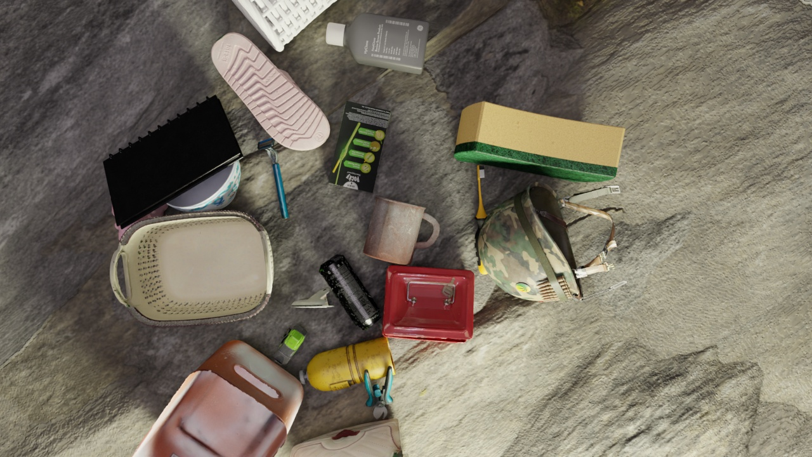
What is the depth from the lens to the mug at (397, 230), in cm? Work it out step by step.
Edges: (369, 224), (436, 240)
True size across the line of sight ≈ 12.0 cm
Apparent size = sqrt((436 - 369)^2 + (240 - 224)^2) = 69 px
Focal length ≈ 580 px
Distance from the camera = focal length * true size / apparent size = 580 * 12.0 / 69 = 100.9 cm
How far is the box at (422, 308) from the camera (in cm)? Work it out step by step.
Edges: (384, 303), (473, 303)
True size across the line of sight ≈ 15.8 cm
Apparent size = 473 - 384 = 89 px
Distance from the camera = focal length * true size / apparent size = 580 * 15.8 / 89 = 103.0 cm
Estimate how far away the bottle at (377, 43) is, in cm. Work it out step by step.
Edges: (325, 34), (426, 48)
True size across the line of sight ≈ 17.7 cm
Apparent size = sqrt((426 - 325)^2 + (48 - 34)^2) = 102 px
Distance from the camera = focal length * true size / apparent size = 580 * 17.7 / 102 = 100.6 cm
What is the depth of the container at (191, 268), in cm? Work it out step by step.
Edges: (109, 270), (274, 270)
True size across the line of sight ≈ 27.8 cm
Apparent size = 274 - 109 = 165 px
Distance from the camera = focal length * true size / apparent size = 580 * 27.8 / 165 = 97.7 cm
